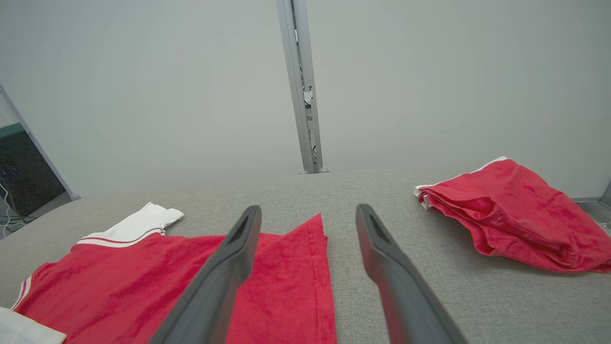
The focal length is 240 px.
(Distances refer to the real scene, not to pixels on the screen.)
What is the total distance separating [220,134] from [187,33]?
0.289m

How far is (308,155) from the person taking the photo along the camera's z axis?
79.8cm

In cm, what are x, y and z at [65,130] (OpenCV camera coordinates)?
(-85.0, -20.8, 80.5)

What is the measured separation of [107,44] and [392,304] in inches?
37.89

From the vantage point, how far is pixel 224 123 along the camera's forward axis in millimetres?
758

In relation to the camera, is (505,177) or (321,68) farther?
(321,68)

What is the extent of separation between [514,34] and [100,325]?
0.982 metres

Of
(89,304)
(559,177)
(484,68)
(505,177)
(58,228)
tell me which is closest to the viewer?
(89,304)

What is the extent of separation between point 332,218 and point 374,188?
11.4 centimetres

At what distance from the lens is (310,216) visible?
35.1 centimetres

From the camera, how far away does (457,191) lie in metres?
0.296

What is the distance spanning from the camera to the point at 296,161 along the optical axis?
81.0cm

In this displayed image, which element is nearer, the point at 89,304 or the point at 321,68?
the point at 89,304

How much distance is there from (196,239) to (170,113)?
61.0 centimetres

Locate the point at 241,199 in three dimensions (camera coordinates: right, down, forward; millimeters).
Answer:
(-116, 20, 432)

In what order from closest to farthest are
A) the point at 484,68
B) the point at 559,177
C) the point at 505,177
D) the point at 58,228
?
the point at 505,177 < the point at 58,228 < the point at 484,68 < the point at 559,177

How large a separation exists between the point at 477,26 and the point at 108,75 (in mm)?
1058

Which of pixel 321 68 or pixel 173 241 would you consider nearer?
pixel 173 241

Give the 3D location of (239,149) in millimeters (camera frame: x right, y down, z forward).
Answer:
(-221, -135, 799)

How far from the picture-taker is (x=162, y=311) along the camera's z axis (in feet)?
0.794

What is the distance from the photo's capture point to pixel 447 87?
654mm

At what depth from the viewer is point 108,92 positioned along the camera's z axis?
734 mm

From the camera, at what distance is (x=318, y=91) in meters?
0.697
